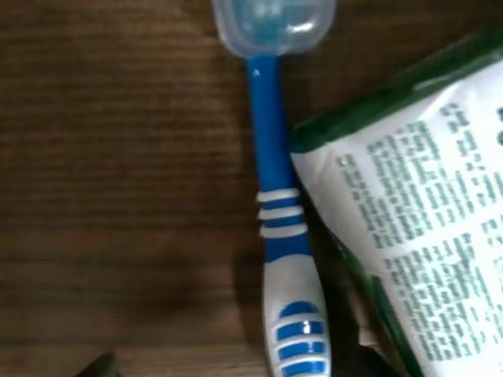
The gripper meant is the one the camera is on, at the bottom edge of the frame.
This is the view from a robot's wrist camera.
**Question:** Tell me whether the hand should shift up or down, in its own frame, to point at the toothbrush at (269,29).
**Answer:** It's up in the gripper's frame.

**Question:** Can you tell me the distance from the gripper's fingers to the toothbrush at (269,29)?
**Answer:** About 0.074m from the toothbrush at (269,29).

